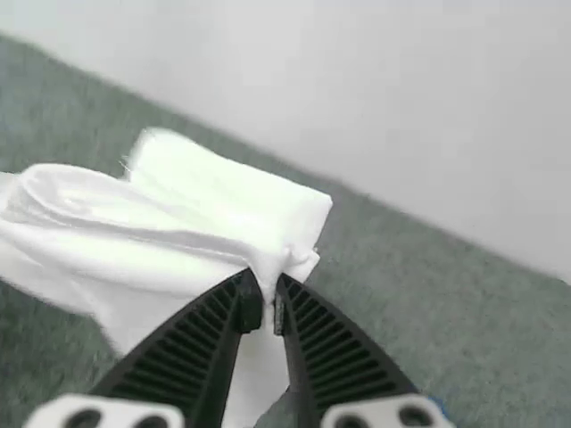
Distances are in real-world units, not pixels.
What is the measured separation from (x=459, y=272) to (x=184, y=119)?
1.353ft

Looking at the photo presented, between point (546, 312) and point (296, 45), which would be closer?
point (296, 45)

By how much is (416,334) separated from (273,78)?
33.2cm

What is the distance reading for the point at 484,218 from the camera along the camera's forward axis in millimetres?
550

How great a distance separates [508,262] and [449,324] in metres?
0.17

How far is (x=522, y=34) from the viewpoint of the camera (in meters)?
0.36

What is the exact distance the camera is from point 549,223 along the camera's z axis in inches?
20.96

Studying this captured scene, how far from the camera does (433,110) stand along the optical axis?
1.447 ft

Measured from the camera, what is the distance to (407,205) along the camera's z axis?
1.833 feet

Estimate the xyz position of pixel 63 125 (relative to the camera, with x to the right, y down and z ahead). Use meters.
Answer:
(-0.255, -0.098, 0.446)

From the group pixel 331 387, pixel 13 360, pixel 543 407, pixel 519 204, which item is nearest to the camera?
pixel 331 387

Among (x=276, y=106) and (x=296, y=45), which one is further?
(x=276, y=106)

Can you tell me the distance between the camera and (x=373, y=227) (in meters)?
0.53

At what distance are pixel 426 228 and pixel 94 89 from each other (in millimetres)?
466

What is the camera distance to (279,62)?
17.18 inches

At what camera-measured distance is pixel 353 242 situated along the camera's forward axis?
19.70 inches

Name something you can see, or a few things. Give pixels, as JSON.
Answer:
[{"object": "white shirt", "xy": [179, 232]}]

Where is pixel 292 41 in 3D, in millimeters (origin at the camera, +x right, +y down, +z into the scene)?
(-2, -178, 415)
